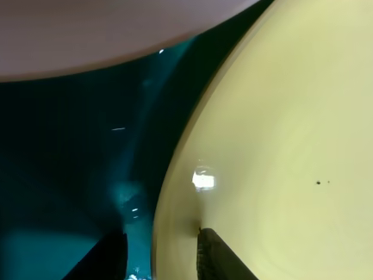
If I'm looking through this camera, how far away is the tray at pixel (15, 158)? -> It's roughly 77 mm from the lens.
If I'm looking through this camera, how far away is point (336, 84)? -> It's roughly 94 mm from the lens.
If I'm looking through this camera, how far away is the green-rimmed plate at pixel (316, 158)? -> It's roughly 105 mm from the lens.
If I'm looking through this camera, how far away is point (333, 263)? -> It's roughly 134 mm from the lens.
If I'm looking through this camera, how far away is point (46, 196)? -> It's roughly 84 mm from the lens.
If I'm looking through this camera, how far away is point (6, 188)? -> It's roughly 80 mm from the lens.
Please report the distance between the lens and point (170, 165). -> It's roughly 90 mm from the lens.
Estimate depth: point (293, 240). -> Looks like 120 mm.
